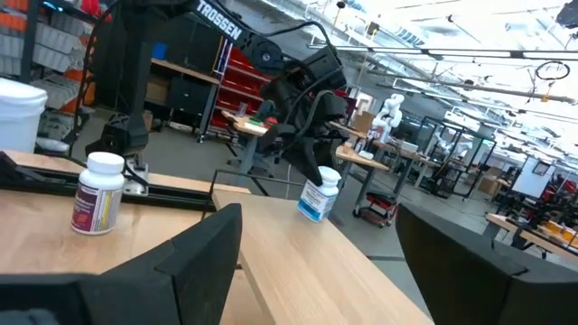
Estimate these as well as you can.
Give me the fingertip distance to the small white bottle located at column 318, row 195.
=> 14.2 inches
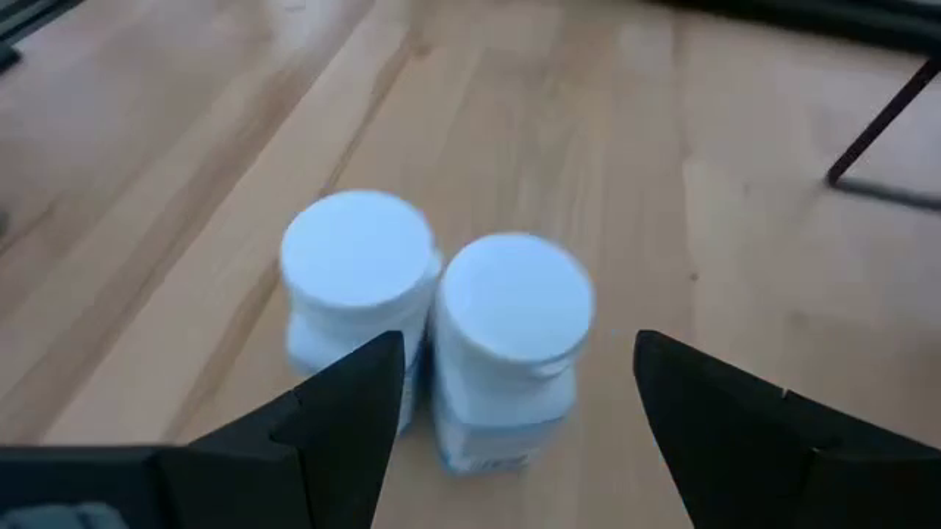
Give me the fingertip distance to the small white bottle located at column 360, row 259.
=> 1.8 inches
